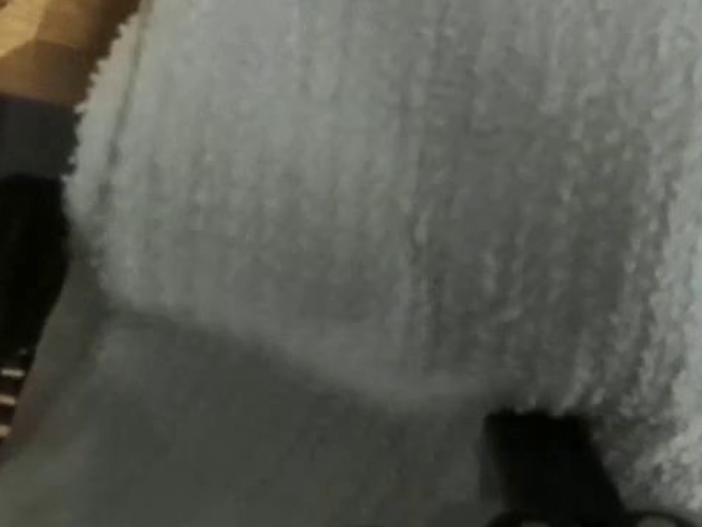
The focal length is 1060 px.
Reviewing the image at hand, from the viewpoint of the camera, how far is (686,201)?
157 mm

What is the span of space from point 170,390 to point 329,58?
0.196 feet

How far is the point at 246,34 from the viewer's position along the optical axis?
169mm

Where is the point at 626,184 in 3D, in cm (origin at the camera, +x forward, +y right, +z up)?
(15.8, 4.1, 1.1)

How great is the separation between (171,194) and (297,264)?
2.3cm

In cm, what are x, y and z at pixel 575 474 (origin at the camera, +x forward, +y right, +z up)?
(14.4, 3.1, -2.9)

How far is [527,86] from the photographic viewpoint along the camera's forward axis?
16.1 cm

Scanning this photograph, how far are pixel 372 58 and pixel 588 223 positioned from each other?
0.04 metres

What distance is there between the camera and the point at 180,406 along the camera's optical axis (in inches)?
6.88

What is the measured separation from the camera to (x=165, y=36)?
0.17m

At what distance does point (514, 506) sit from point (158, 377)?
68 millimetres

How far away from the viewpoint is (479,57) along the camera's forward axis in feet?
0.53

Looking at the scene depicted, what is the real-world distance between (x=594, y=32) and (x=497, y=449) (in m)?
0.06

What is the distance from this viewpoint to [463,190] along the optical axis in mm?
164

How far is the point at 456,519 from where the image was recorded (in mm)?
160

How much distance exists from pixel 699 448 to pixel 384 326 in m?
0.05

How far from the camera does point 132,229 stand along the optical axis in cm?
17.3

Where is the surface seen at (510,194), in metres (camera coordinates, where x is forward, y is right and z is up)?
(0.162, 0.024, 0.010)
